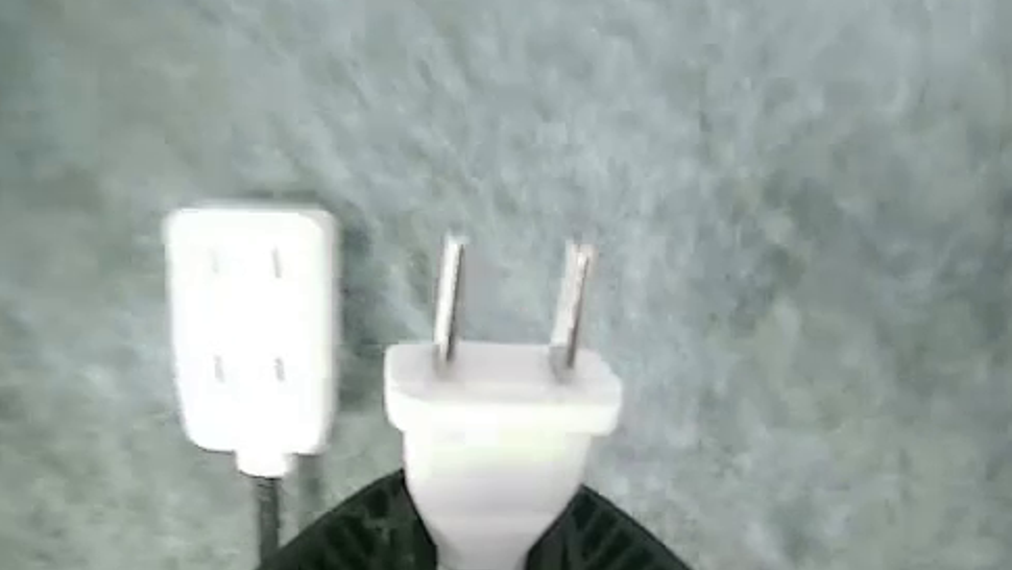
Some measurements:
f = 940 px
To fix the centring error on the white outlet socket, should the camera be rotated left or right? left
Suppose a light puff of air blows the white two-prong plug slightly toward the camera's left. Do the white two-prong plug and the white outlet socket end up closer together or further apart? closer together
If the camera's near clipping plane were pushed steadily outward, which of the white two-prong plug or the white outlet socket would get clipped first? the white two-prong plug
